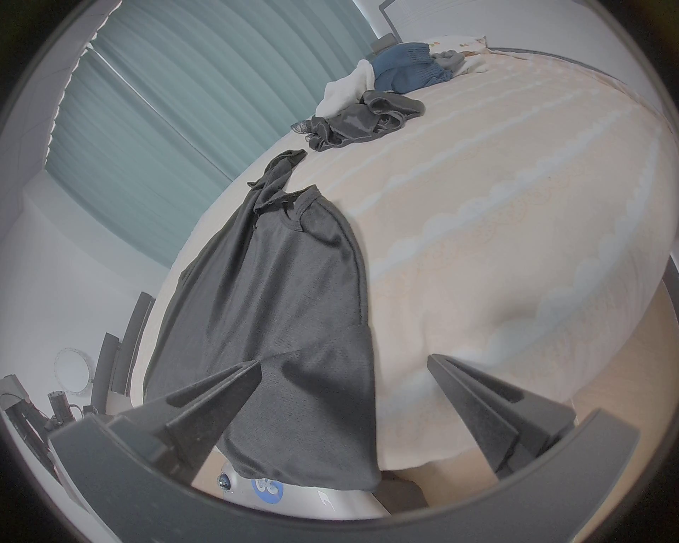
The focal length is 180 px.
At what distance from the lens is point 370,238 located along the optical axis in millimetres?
135

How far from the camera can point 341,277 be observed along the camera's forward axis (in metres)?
0.13

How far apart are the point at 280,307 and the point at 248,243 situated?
16.0cm

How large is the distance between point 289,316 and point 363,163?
19.5 cm

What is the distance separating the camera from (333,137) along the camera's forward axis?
0.29 m

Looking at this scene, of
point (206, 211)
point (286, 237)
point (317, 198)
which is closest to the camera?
point (317, 198)

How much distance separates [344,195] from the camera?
7.42 inches

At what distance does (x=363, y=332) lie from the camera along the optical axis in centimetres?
9.7

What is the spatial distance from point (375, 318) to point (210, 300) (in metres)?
0.26

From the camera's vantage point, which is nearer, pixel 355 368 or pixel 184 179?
pixel 355 368

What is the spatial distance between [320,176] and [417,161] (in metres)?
0.15

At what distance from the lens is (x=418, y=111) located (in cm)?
20.2

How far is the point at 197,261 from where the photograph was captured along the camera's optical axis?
0.40 m

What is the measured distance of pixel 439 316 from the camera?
0.272ft

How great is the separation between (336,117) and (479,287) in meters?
0.38

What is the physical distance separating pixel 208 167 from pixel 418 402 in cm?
195.8

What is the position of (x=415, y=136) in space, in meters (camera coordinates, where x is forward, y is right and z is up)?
(0.182, 0.093, 0.163)

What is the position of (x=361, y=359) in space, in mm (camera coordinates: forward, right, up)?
(90, 12, -46)

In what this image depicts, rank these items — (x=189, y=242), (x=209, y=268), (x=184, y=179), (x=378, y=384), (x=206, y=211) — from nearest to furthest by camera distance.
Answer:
(x=378, y=384) → (x=209, y=268) → (x=189, y=242) → (x=206, y=211) → (x=184, y=179)

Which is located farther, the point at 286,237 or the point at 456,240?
the point at 286,237

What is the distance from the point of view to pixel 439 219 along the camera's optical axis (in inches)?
4.36

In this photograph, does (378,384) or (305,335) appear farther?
(305,335)

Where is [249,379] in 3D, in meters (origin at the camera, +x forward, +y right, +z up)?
(0.078, -0.045, -0.054)
